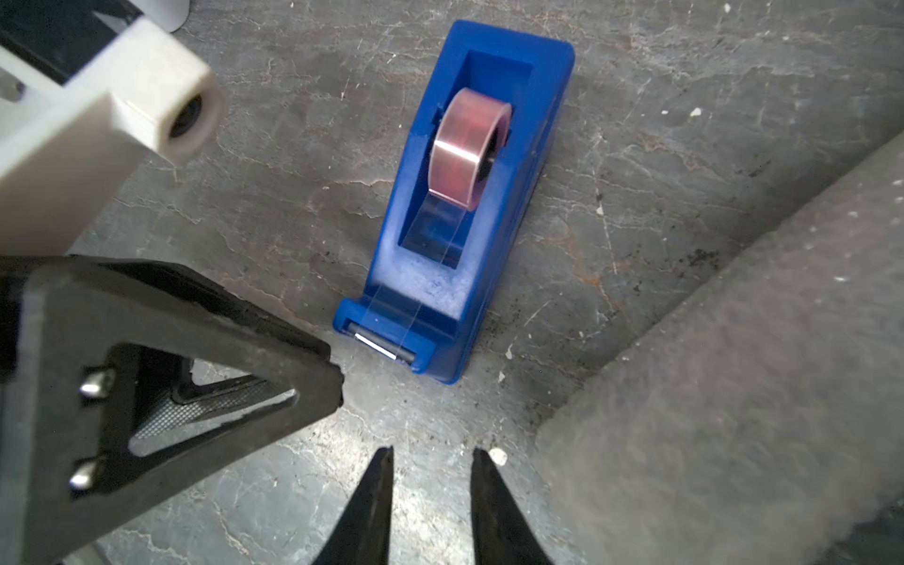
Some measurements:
side offset from the gripper to the blue tape dispenser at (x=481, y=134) (inches; count right as positive)	0.6
up/down move to align with the blue tape dispenser (tool frame) (inches; count down as positive)	-3.2
the blue tape dispenser distance along gripper axis (inches)	2.7
